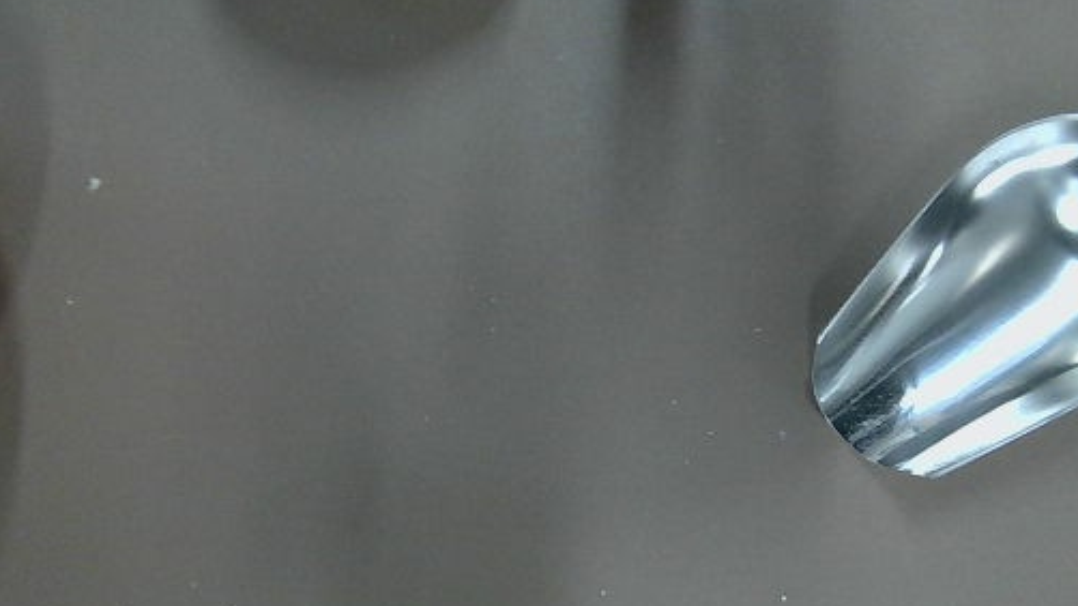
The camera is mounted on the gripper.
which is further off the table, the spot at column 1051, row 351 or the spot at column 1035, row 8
the spot at column 1051, row 351
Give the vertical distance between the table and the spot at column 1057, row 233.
about 1.1 in
